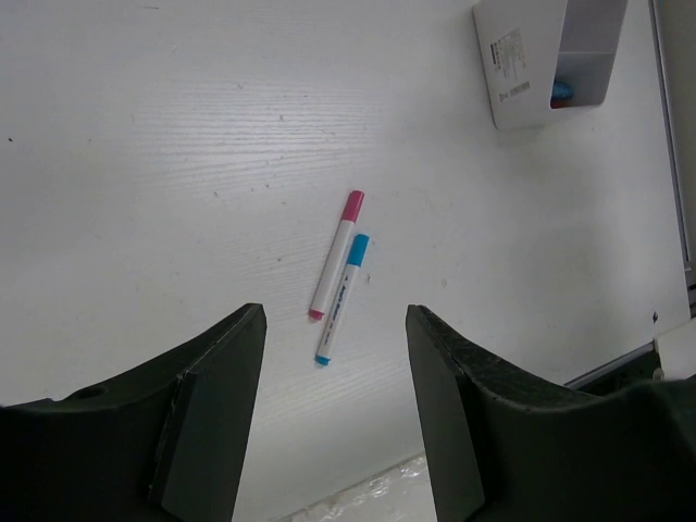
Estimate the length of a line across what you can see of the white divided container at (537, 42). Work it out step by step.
Actual size ~ 13.0 cm
Opposite edges: (484, 64), (612, 64)
Size in pixels = 612 - 484 = 128 px
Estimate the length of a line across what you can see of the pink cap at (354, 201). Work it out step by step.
Actual size ~ 2.9 cm
Opposite edges: (348, 220), (358, 191)
Size in pixels = sqrt((358 - 348)**2 + (220 - 191)**2) = 31 px
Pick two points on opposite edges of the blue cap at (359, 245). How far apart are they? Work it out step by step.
Actual size ~ 2.9 cm
Opposite edges: (353, 264), (363, 234)
Size in pixels = sqrt((363 - 353)**2 + (264 - 234)**2) = 32 px
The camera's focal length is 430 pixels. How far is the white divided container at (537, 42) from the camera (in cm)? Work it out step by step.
Depth = focal length * actual size / size in pixels = 430 * 13.0 / 128 = 43.7 cm
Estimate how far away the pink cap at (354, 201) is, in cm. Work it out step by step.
Depth = focal length * actual size / size in pixels = 430 * 2.9 / 31 = 40.2 cm
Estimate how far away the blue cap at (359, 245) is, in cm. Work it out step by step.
Depth = focal length * actual size / size in pixels = 430 * 2.9 / 32 = 39.0 cm
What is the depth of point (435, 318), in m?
0.12
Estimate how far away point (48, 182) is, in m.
0.29
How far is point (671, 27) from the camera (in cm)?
66.9
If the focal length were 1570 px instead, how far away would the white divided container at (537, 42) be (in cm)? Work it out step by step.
Depth = focal length * actual size / size in pixels = 1570 * 13.0 / 128 = 159.5 cm
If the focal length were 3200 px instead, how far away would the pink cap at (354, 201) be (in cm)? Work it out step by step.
Depth = focal length * actual size / size in pixels = 3200 * 2.9 / 31 = 299.4 cm
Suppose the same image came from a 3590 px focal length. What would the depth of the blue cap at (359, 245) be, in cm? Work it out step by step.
Depth = focal length * actual size / size in pixels = 3590 * 2.9 / 32 = 325.3 cm
